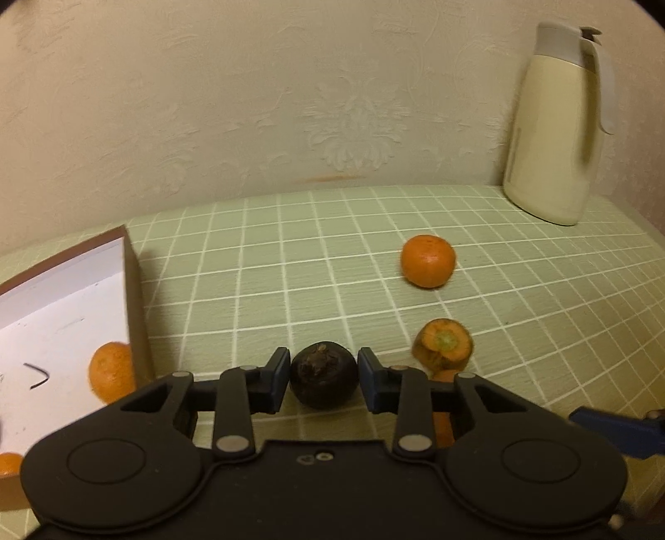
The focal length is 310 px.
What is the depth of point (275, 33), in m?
0.260
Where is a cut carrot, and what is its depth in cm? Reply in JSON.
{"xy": [444, 344], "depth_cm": 16.5}
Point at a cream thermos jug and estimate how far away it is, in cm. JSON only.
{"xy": [557, 124], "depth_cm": 25.2}
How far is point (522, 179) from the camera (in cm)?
32.8
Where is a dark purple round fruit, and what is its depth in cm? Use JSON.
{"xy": [323, 380], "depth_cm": 13.6}
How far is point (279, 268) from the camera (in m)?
0.257
